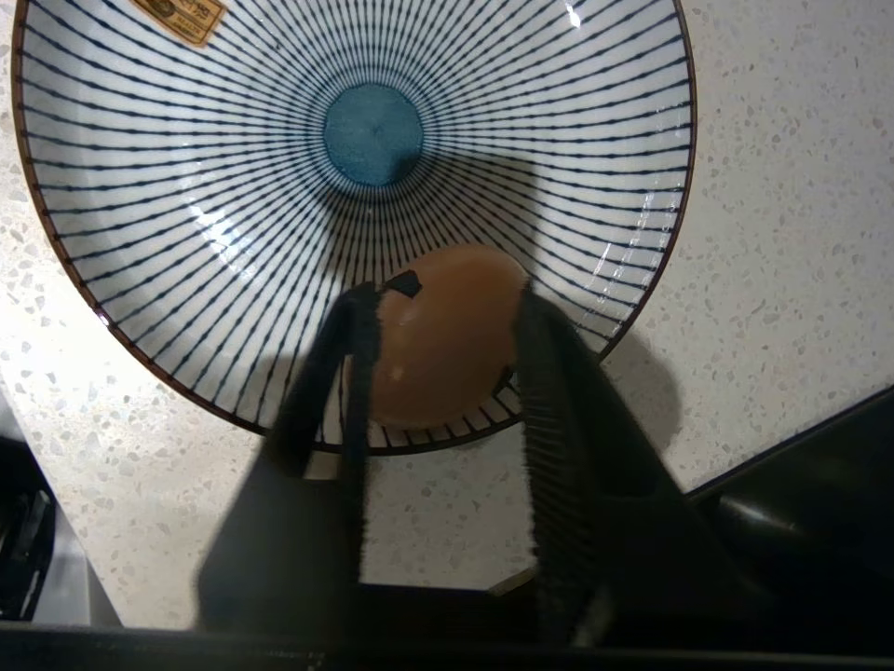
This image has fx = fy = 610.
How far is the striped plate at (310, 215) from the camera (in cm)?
16.3
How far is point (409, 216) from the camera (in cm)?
18.4
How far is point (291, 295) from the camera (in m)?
0.179
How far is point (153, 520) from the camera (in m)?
0.186
